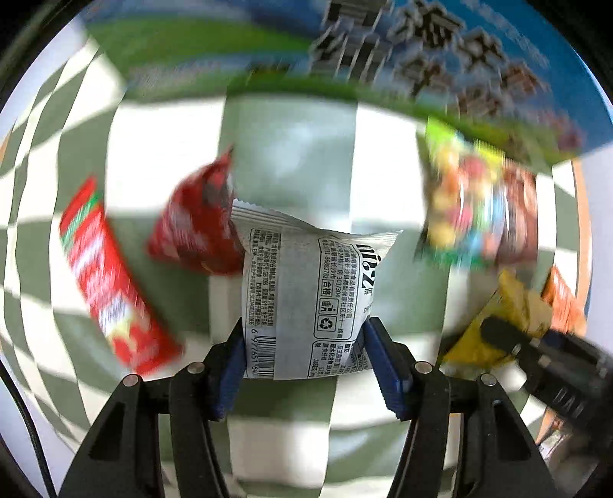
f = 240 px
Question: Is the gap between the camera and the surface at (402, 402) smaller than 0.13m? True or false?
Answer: true

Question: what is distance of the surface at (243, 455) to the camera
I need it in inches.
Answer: Looks like 5.1in.

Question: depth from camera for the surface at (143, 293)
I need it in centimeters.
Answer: Maybe 11.4cm.

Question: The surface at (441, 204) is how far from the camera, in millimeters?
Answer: Close to 122mm.

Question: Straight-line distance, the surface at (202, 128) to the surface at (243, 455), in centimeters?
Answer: approx 22.5cm

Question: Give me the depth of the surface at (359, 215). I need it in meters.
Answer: The surface at (359, 215) sits about 0.122m away.

